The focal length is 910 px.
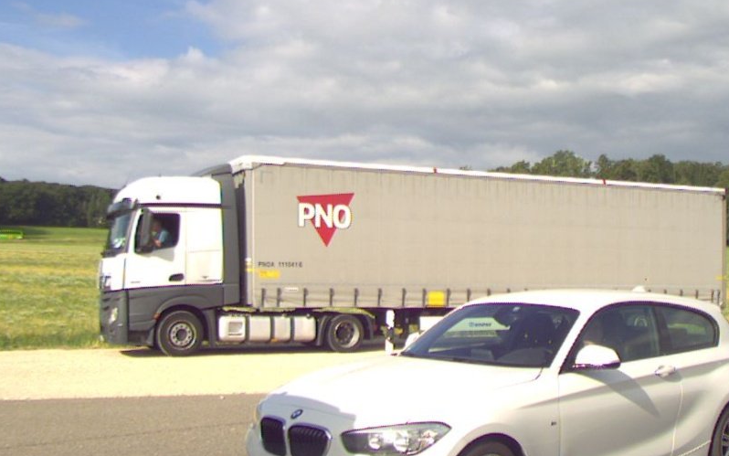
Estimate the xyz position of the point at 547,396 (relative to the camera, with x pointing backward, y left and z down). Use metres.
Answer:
(-5.21, -1.07, 0.94)

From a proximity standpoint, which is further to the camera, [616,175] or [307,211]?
[616,175]

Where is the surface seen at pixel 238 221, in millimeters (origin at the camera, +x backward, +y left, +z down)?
(-20000, 2735, -128)

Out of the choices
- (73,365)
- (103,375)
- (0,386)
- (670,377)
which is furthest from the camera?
(73,365)

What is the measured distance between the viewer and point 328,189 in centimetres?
2007

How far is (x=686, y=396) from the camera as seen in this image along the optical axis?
6107 millimetres

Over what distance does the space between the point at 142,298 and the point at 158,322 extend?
86 centimetres

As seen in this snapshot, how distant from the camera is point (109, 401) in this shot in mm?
11245

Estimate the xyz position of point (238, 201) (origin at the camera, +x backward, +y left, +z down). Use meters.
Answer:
(-20.09, 2.76, -0.55)

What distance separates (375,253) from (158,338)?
16.7 ft

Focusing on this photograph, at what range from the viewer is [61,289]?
187 ft

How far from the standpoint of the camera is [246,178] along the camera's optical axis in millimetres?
19487

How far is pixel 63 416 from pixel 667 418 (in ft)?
21.8

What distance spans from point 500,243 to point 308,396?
16.8m

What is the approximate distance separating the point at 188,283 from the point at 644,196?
12.1 metres

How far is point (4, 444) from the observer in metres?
8.12

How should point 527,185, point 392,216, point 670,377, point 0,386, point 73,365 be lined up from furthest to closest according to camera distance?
1. point 527,185
2. point 392,216
3. point 73,365
4. point 0,386
5. point 670,377

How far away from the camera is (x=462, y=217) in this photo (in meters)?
21.4

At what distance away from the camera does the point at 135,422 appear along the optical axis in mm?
9448

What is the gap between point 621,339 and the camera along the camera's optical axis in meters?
6.22

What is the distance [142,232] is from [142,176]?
43.2 inches

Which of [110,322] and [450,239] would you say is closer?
[110,322]
